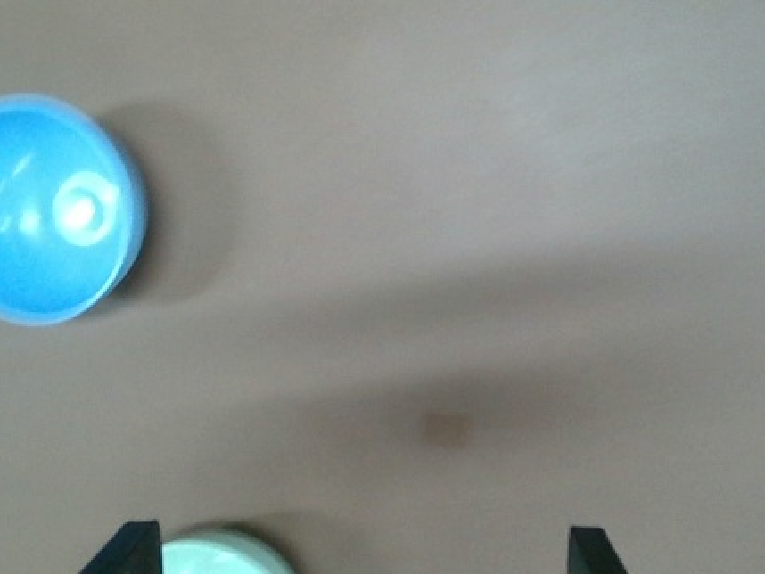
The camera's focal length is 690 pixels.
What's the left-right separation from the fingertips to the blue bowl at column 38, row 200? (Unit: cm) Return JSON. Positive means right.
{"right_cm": -23.5}
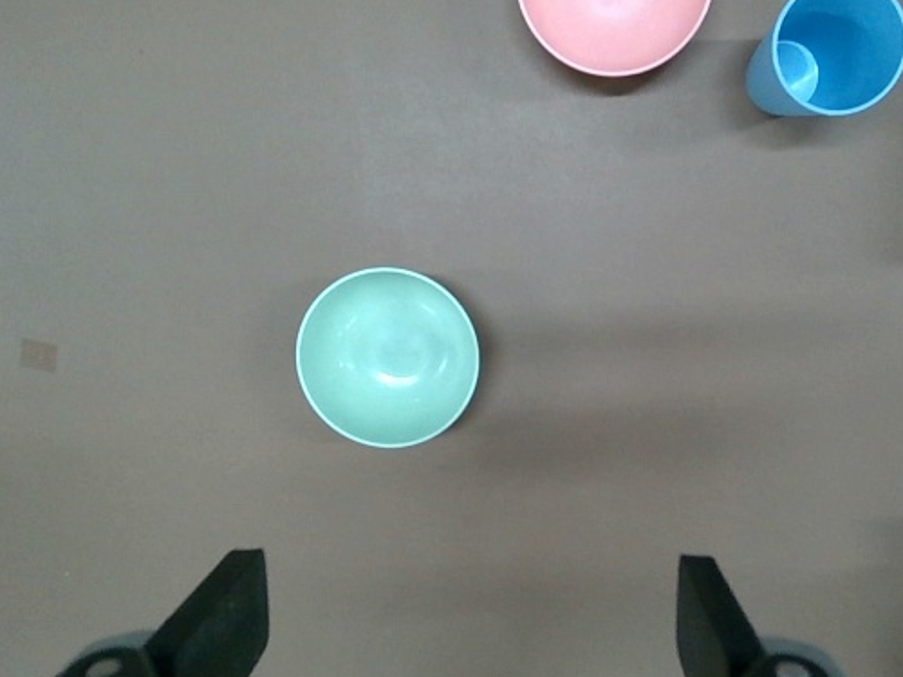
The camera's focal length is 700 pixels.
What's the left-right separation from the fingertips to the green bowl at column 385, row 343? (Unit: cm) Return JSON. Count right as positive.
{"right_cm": -9.8}
